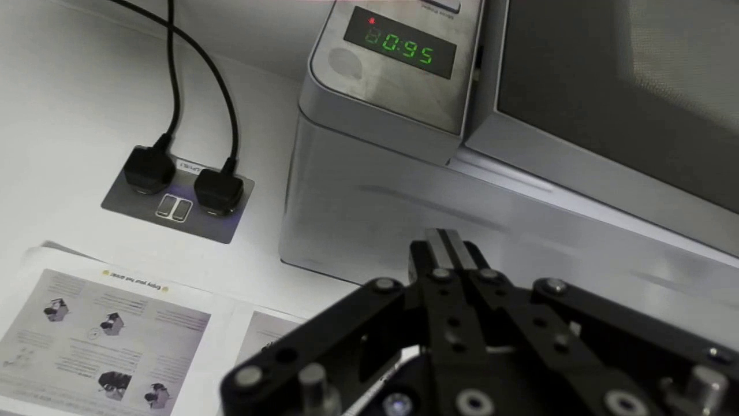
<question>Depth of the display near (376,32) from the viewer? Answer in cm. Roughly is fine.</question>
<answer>20cm</answer>
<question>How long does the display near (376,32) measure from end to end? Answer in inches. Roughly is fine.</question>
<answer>2in</answer>
